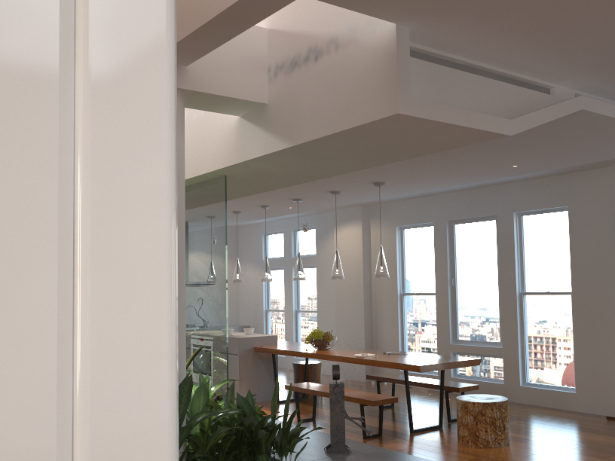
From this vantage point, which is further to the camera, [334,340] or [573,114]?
[334,340]

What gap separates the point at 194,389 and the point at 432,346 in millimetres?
5811

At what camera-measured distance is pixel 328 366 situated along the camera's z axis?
11.1 m

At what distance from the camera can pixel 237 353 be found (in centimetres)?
841

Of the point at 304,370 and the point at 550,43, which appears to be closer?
the point at 550,43

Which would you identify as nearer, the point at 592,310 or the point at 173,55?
the point at 173,55

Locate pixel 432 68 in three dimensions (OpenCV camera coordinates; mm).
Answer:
(670, -866, 3591)

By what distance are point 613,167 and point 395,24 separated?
4.84 meters

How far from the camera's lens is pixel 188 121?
501cm

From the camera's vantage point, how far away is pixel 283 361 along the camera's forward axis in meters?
12.1

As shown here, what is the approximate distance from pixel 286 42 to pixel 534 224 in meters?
5.20

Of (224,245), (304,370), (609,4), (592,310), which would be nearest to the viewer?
(609,4)

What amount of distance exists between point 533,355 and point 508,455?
269cm

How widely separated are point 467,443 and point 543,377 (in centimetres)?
243

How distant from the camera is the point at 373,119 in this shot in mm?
3358

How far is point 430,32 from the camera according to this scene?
11.1ft

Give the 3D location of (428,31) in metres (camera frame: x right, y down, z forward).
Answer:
(0.60, -0.99, 3.36)

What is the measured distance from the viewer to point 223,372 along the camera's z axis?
4747 millimetres

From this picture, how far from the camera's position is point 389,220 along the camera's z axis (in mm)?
10057

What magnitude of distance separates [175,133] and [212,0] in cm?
316

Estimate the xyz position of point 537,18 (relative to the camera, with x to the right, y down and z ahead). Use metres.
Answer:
(1.10, -1.01, 3.23)

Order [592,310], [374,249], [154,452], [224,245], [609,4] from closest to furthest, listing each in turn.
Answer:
[154,452] → [609,4] → [224,245] → [592,310] → [374,249]

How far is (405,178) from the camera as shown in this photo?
6767 millimetres
